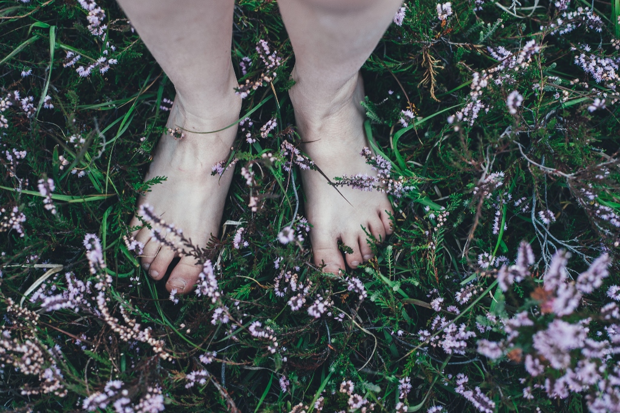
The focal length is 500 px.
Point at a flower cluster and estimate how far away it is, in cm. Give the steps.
Pixel: (376, 180)
Edge pixels: (335, 178), (414, 186)
Size in pixels = sqrt((414 - 335)**2 + (186 - 178)**2) = 79 px
Actual size ~ 8.0 cm
Distance = focal length * actual size / size in pixels = 500 * 8.0 / 79 = 50.6 cm
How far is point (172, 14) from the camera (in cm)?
37.2
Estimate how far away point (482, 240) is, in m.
0.516
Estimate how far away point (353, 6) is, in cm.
35.9
